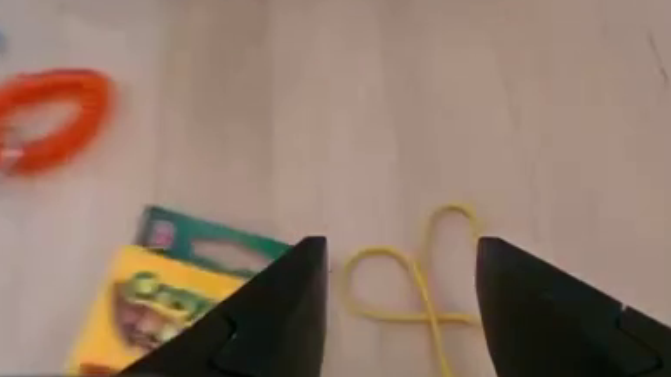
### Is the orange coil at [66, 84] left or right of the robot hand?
Confirmed: left.

